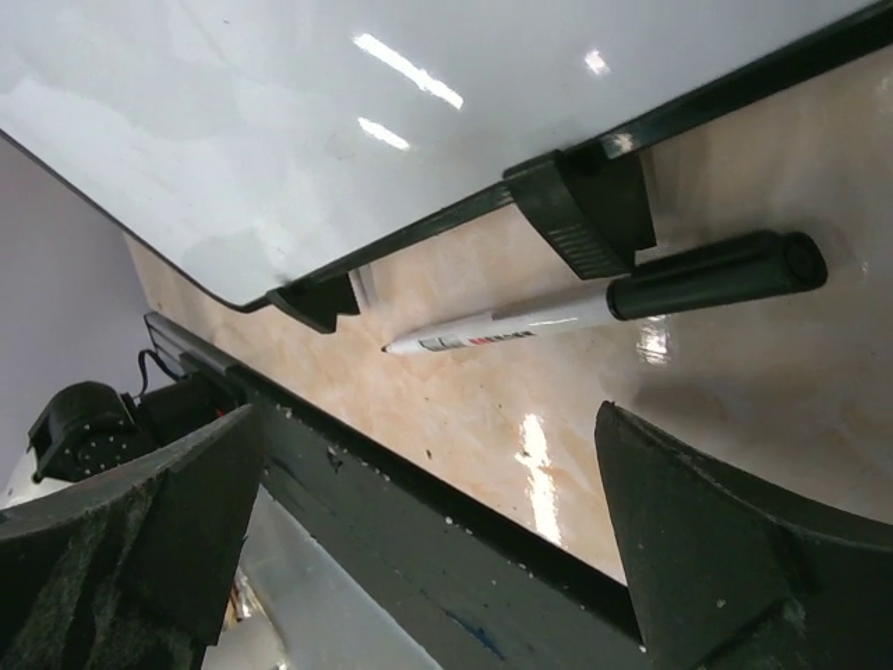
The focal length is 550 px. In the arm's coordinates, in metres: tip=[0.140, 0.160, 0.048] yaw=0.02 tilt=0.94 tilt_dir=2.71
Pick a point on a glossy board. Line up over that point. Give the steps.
Glossy board: at (261, 138)
Going straight down, the gripper lands at: (537, 363)
Error right in the image ≈ -0.059 m
Error up in the image ≈ 0.065 m
Image right, in the arm's axes = (cos(yaw), sin(yaw)) = (cos(0.02), sin(0.02)) = (1.000, 0.020)
Image up, in the arm's axes = (-sin(yaw), cos(yaw)) = (-0.020, 1.000)
Move = error right · image right + error up · image up = -0.059 · (1.000, 0.020) + 0.065 · (-0.020, 1.000) = (-0.060, 0.064) m
New position = tip + move = (0.140, 0.160) + (-0.060, 0.064) = (0.080, 0.224) m
Distance to move = √((-0.060)² + 0.064²) = 0.088 m
Already lined up (within 0.02 m)? 0.088 ≥ 0.02, so no
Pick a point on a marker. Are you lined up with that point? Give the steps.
Marker: at (763, 264)
Going straight down, the gripper lands at: (537, 363)
Error right in the image ≈ 0.059 m
Error up in the image ≈ 0.055 m
Image right, in the arm's axes = (cos(yaw), sin(yaw)) = (cos(0.02), sin(0.02)) = (1.000, 0.020)
Image up, in the arm's axes = (-sin(yaw), cos(yaw)) = (-0.020, 1.000)
Move = error right · image right + error up · image up = 0.059 · (1.000, 0.020) + 0.055 · (-0.020, 1.000) = (0.058, 0.056) m
New position = tip + move = (0.140, 0.160) + (0.058, 0.056) = (0.198, 0.216) m
Distance to move = √(0.058² + 0.056²) = 0.081 m
Lined up (within 0.02 m)? 0.081 ≥ 0.02, so no
